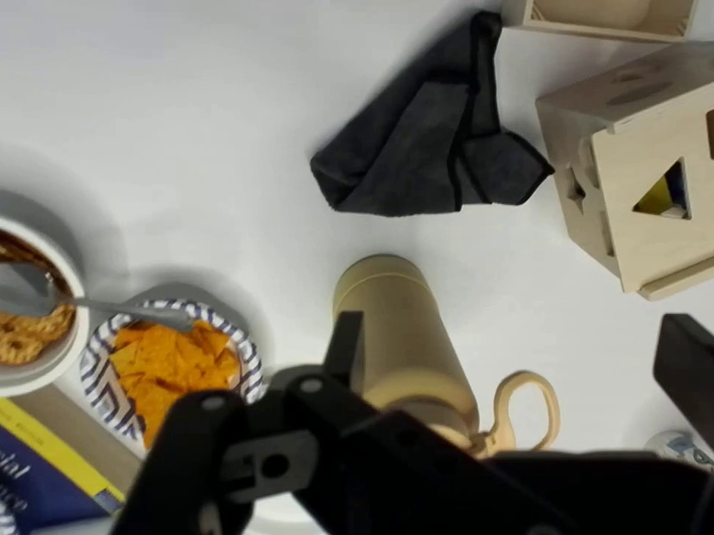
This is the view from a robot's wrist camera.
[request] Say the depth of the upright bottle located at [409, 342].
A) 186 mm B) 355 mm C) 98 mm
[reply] B)
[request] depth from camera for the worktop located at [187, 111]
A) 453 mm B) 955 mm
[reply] A)
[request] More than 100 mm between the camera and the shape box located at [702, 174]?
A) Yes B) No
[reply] A)
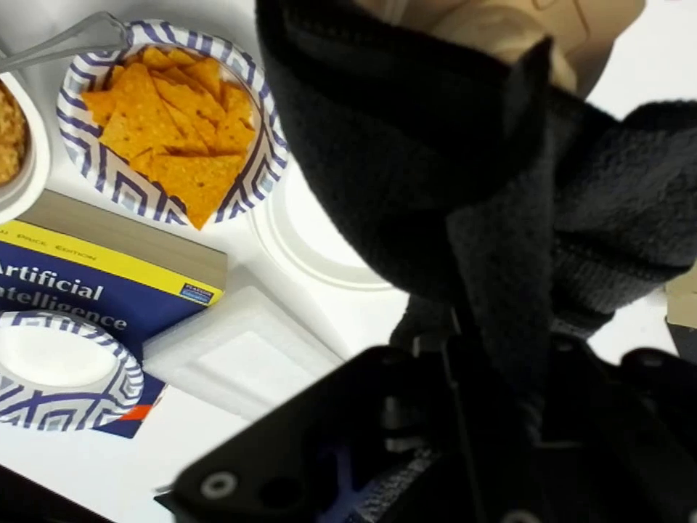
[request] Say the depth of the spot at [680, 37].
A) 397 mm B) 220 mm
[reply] A)
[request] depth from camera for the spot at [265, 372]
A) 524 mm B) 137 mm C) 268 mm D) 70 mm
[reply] A)
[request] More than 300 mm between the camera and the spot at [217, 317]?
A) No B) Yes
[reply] B)
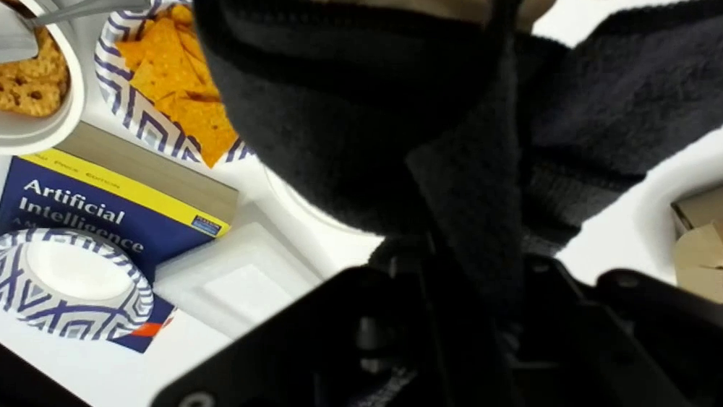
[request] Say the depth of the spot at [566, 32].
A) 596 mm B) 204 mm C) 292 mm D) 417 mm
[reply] D)
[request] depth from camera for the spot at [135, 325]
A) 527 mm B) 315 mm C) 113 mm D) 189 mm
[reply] A)
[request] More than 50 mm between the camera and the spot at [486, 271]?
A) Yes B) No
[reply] A)
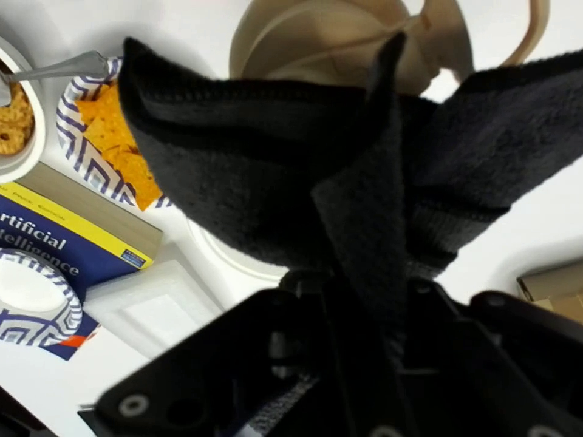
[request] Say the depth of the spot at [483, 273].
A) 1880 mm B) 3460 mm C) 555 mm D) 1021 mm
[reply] C)
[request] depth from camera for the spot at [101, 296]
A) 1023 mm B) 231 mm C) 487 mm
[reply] C)
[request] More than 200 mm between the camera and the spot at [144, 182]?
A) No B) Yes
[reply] B)
